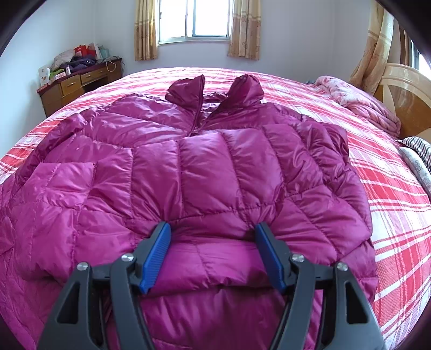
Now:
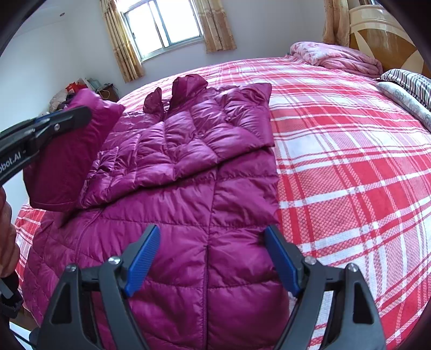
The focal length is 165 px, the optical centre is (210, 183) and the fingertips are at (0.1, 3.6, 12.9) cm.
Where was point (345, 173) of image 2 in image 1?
[399, 263]
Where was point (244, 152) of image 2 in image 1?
[358, 246]
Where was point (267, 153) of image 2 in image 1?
[371, 246]
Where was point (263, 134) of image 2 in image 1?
[370, 221]
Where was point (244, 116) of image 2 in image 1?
[347, 184]
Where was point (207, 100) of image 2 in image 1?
[281, 125]
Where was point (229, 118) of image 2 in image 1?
[327, 178]
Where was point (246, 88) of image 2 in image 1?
[333, 130]
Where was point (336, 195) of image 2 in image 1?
[394, 287]
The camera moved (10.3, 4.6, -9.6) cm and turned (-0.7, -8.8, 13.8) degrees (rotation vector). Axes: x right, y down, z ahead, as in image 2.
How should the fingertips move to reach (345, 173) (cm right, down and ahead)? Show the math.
Match in image 1: (399, 263)
Lens distortion: too large to triangulate
Depth by eye ≈ 12.9 cm
Right of the camera ≈ 14.2 cm
Down from the camera ≈ -1.1 cm
Offset = (right, down, depth) - fingertips = (14.2, -1.1, 12.9) - (0.1, 3.6, 12.9) = (14.1, -4.7, 0.0) cm
Would the fingertips close on that exact spot? no
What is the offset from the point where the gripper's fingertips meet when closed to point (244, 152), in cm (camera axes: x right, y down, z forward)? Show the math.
Match in image 1: (358, 246)
Lens distortion: too large to triangulate
Depth by eye ≈ 15.9 cm
Right of the camera ≈ 3.5 cm
Down from the camera ≈ -3.1 cm
Offset = (right, down, depth) - fingertips = (3.5, -3.1, 15.9) - (0.1, 3.6, 12.9) = (3.4, -6.7, 3.0) cm
Would the fingertips close on that exact spot? no
